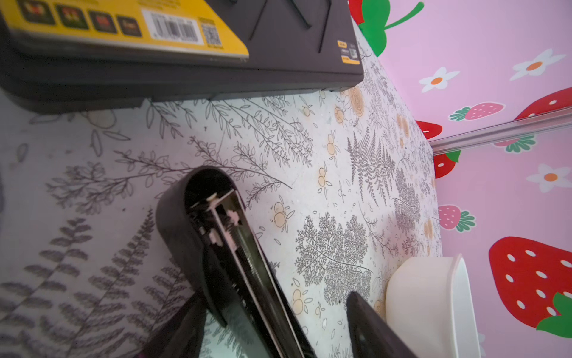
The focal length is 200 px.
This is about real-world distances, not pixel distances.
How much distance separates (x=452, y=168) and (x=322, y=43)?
0.654m

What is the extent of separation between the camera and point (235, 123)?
12.4cm

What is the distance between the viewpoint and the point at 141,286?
84 millimetres

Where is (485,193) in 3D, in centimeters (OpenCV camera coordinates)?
(55.1, 1.5, 52.9)

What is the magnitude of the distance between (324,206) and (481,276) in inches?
23.68

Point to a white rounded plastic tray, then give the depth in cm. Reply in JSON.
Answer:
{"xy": [433, 294], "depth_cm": 20.4}

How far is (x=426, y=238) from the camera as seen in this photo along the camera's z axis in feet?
1.370

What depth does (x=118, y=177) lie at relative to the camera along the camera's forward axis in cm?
8.2

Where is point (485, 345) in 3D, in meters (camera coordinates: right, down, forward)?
(0.496, 0.349, 0.474)

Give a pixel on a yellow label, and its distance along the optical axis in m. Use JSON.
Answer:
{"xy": [223, 46], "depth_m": 0.093}

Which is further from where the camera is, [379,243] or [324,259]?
[379,243]

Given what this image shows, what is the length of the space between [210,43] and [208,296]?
0.333 ft

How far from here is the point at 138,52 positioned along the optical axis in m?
0.069

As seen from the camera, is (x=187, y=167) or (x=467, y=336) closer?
(x=187, y=167)

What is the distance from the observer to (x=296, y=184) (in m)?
0.156

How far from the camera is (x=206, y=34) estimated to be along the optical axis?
0.288 ft

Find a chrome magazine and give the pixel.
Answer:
(222,248)

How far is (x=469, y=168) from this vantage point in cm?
56.4

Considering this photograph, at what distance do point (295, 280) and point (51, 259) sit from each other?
4.88 inches

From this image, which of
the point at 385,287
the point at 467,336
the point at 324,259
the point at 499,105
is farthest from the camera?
the point at 499,105
